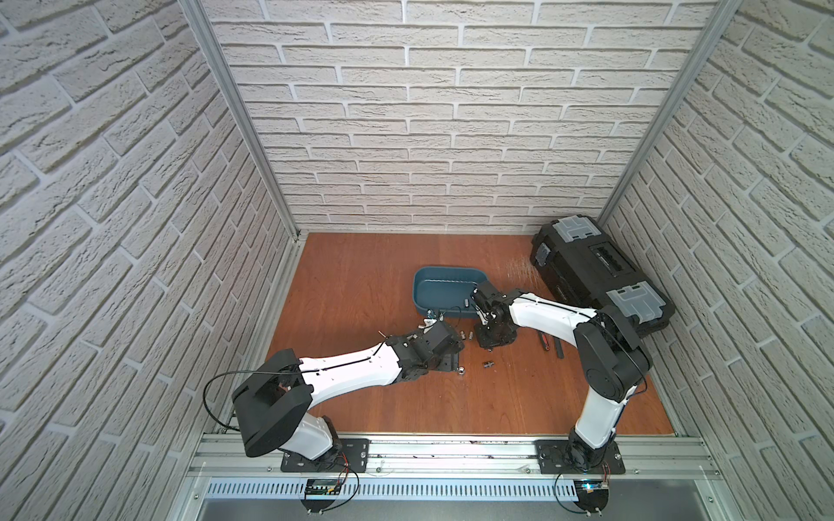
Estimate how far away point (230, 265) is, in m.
0.871
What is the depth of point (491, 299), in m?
0.768
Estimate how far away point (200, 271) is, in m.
0.751
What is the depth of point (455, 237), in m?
1.231
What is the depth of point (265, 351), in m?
0.939
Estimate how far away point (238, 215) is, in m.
0.909
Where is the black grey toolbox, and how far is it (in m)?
(572, 254), 0.954 m
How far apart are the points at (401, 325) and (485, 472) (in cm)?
44.0
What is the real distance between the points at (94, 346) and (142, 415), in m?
0.188
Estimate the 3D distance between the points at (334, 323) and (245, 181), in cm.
50.7
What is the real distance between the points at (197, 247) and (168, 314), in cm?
16.8
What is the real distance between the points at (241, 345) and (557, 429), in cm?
90.9
